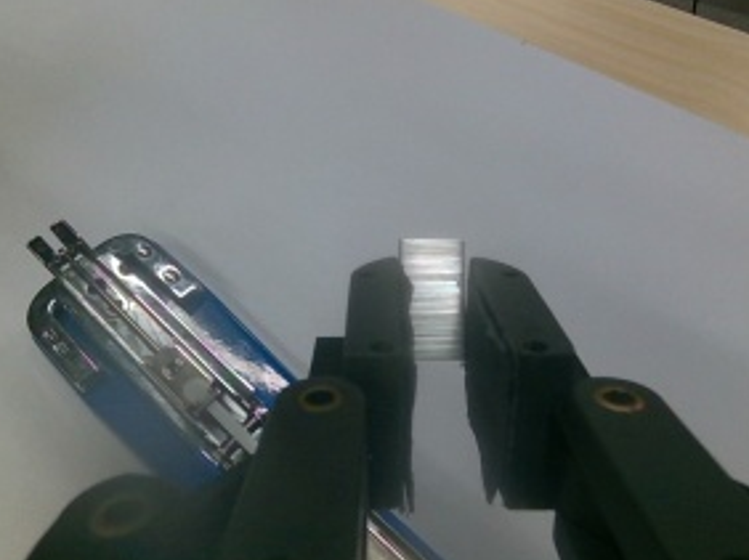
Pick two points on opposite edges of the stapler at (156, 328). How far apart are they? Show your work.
True size ≈ 5.4 cm
Edges: (85, 400), (200, 285)
Apparent size = sqrt((200 - 85)^2 + (400 - 285)^2) = 163 px
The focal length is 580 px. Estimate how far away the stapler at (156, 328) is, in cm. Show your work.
Distance = focal length * true size / apparent size = 580 * 5.4 / 163 = 19.2 cm
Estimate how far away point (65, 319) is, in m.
0.204
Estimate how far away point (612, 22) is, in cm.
33.2
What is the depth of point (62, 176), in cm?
26.8
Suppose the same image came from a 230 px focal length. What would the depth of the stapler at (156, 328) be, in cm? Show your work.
Distance = focal length * true size / apparent size = 230 * 5.4 / 163 = 7.6 cm
